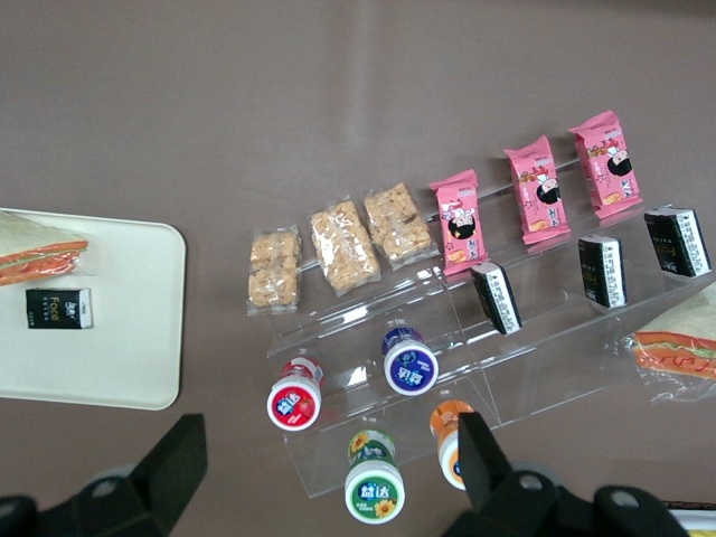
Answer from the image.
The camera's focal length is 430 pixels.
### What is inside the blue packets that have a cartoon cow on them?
The cow packets are pink, not blue.

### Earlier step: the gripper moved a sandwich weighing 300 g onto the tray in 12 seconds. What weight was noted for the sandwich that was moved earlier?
The sandwich's weight was noted as 300 g.

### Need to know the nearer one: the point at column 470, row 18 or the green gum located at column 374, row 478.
green gum located at column 374, row 478

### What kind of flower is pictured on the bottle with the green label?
Sunflower

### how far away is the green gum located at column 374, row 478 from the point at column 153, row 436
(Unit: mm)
398

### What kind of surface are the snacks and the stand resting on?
They are on a plain, smooth, grey-brown surface.

